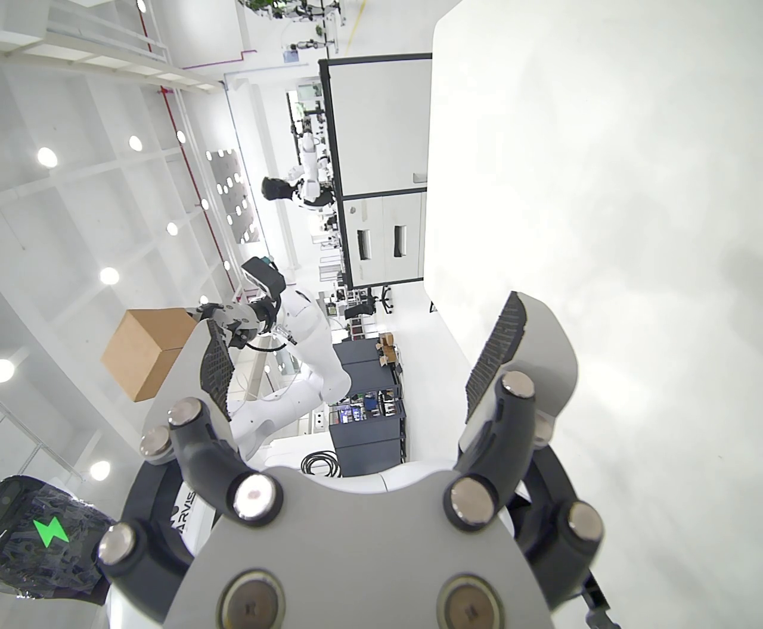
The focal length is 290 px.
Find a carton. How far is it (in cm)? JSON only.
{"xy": [149, 351], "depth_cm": 32.6}
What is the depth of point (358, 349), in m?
4.251
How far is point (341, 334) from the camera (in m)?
5.257
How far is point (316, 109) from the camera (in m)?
4.980
